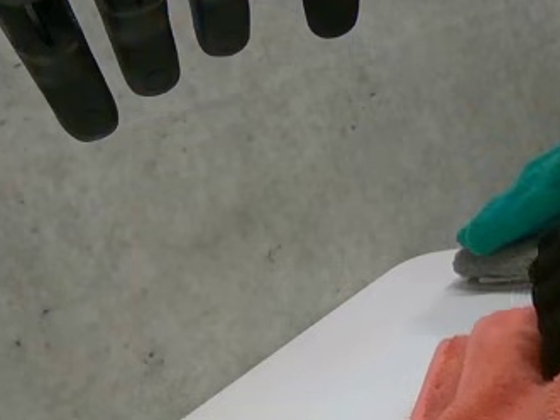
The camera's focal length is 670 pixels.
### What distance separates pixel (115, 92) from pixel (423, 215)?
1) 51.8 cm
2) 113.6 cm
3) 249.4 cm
1

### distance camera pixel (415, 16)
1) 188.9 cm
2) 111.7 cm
2

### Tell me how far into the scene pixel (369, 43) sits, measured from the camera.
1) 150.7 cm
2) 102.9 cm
2

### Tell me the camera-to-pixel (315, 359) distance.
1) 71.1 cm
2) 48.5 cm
1

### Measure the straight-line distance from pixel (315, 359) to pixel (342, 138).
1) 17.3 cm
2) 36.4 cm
2

